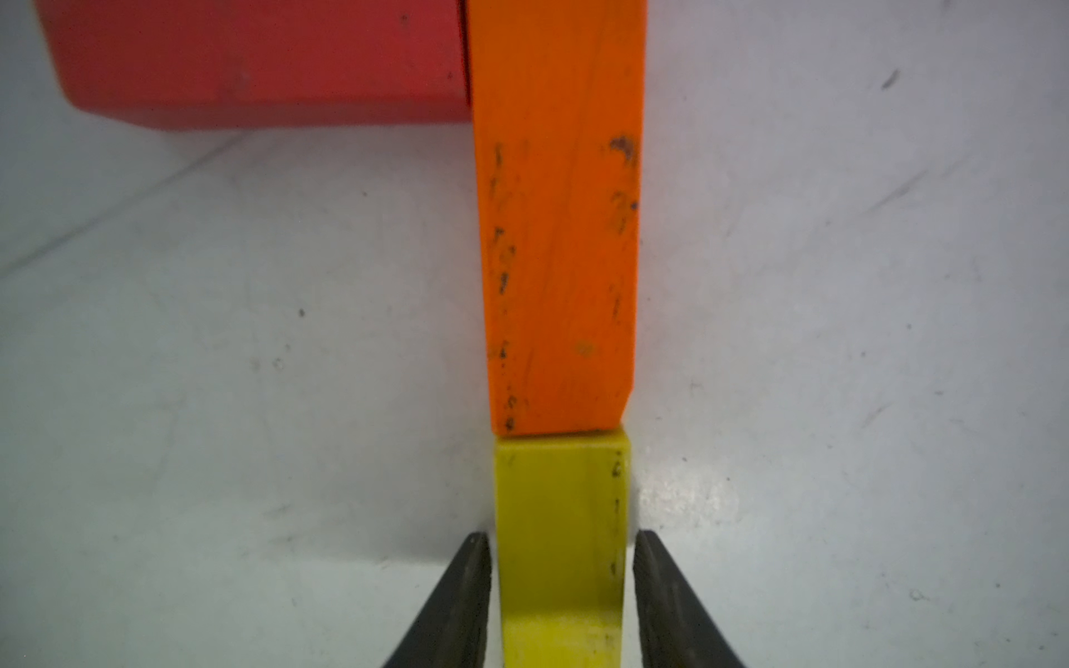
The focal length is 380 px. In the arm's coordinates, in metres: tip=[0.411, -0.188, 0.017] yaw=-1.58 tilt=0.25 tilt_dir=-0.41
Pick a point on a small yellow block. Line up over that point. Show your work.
Small yellow block: pixel (558, 507)
Spot straight below the gripper: (553, 548)
Error right in the picture ~ 0.000 m
Error up in the picture ~ 0.022 m
Picture right, in the arm's axes = (cos(yaw), sin(yaw)) = (cos(-1.58), sin(-1.58)) = (-0.009, -1.000)
Picture up, in the arm's axes = (-sin(yaw), cos(yaw)) = (1.000, -0.009)
Move = error right * picture right + error up * picture up = 0.000 * (-0.009, -1.000) + 0.022 * (1.000, -0.009) = (0.022, 0.000) m
New position = tip + move = (0.411, -0.188) + (0.022, 0.000) = (0.433, -0.188) m
Distance to move = sqrt(0.022**2 + 0.000**2) = 0.022 m
Lined up before the move (within 0.02 m)? 0.022 >= 0.02, so no
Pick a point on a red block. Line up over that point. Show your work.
Red block: pixel (260, 57)
Spot straight below the gripper: (553, 548)
Error right in the picture ~ -0.043 m
Error up in the picture ~ 0.096 m
Picture right, in the arm's axes = (cos(yaw), sin(yaw)) = (cos(-1.58), sin(-1.58)) = (-0.009, -1.000)
Picture up, in the arm's axes = (-sin(yaw), cos(yaw)) = (1.000, -0.009)
Move = error right * picture right + error up * picture up = -0.043 * (-0.009, -1.000) + 0.096 * (1.000, -0.009) = (0.096, 0.042) m
New position = tip + move = (0.411, -0.188) + (0.096, 0.042) = (0.507, -0.146) m
Distance to move = sqrt(0.096**2 + 0.042**2) = 0.105 m
Lined up before the move (within 0.02 m)? 0.105 >= 0.02, so no
